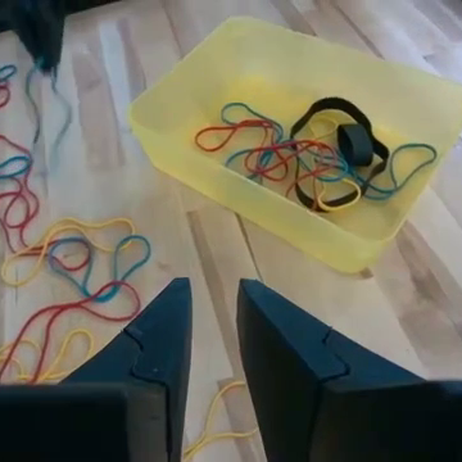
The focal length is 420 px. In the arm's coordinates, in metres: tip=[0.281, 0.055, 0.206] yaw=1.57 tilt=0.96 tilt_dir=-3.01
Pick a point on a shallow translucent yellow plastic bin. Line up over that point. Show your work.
Shallow translucent yellow plastic bin: at (258, 64)
Going straight down, the gripper lands at: (259, 428)
Gap right in the picture ≈ 0.038 m
Gap up in the picture ≈ 0.378 m
Picture right, in the arm's axes = (cos(yaw), sin(yaw)) = (cos(1.57), sin(1.57)) = (0.001, 1.000)
Picture up, in the arm's axes = (-sin(yaw), cos(yaw)) = (-1.000, 0.001)
Move = gap right × picture right + gap up × picture up = 0.038 × (0.001, 1.000) + 0.378 × (-1.000, 0.001) = (-0.378, 0.038) m
Target = tip + move = (0.281, 0.055) + (-0.378, 0.038) = (-0.097, 0.093) m
Length of the move = √((-0.378)² + 0.038²) = 0.380 m
Lined up to begin with (within 0.02 m)? 0.380 ≥ 0.02, so no
